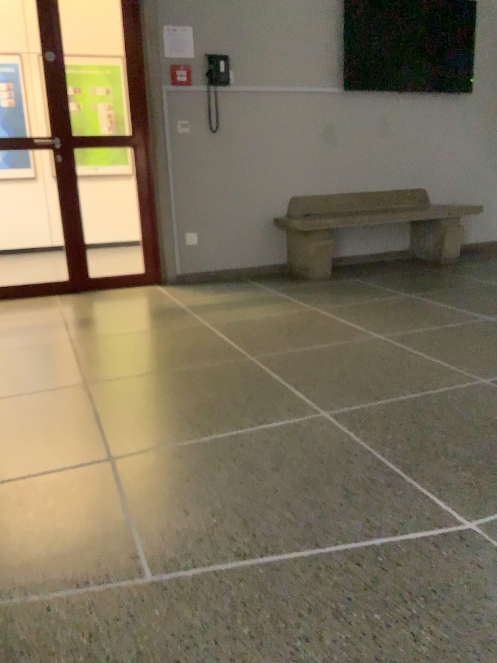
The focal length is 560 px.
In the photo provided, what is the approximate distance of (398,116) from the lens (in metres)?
4.70

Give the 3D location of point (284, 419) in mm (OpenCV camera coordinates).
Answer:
(125, 319, 1865)

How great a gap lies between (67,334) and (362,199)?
9.00ft

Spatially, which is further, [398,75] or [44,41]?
[398,75]

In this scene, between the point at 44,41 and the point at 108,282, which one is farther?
the point at 108,282

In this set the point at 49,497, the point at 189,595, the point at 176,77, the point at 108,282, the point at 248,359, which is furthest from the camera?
the point at 108,282

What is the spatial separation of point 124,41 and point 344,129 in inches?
72.5

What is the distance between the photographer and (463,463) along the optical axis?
155cm

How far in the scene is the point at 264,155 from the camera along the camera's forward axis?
4.41 meters

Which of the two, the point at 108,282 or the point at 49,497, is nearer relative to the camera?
the point at 49,497

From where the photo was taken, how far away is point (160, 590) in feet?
3.65

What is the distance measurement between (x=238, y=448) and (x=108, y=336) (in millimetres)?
1429

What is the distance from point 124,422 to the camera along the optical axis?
6.17ft

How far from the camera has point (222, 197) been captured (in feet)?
14.3

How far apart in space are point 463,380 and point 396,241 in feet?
8.63

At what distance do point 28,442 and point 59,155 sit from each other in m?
2.72

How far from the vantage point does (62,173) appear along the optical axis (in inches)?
155

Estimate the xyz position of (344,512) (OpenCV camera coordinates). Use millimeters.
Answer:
(234, 455, 1344)

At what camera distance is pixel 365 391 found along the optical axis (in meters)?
2.08

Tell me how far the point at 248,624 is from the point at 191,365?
147 centimetres

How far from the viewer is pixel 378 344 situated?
2.64 m

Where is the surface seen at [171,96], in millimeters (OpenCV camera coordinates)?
(-553, -1649, 4020)

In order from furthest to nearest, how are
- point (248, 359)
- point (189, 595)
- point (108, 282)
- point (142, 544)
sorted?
point (108, 282)
point (248, 359)
point (142, 544)
point (189, 595)
